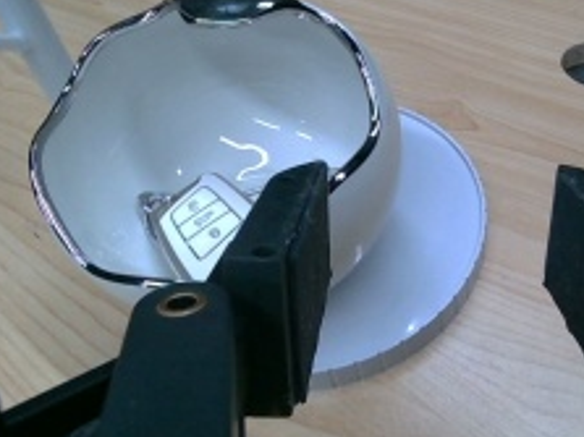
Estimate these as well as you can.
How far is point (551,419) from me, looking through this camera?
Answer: 20.7 centimetres
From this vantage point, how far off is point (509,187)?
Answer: 28.0 centimetres
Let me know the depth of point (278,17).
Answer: 21.3 centimetres
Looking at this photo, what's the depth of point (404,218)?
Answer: 26.3 centimetres
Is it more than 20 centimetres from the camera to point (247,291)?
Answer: nope
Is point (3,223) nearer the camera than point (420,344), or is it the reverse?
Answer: point (420,344)
